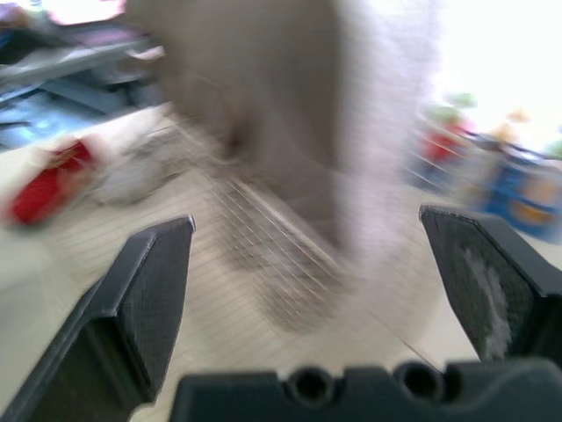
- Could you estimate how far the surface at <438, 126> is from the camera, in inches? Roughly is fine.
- Estimated at 18 inches.
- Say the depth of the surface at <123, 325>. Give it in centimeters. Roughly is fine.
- Somewhere near 6 centimeters.
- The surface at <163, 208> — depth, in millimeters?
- Close to 486 millimeters.
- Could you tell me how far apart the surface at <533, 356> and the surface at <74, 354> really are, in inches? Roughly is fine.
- Roughly 3 inches.
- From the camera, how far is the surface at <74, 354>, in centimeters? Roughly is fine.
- The depth is 6 centimeters.
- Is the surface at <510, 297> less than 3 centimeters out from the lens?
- no
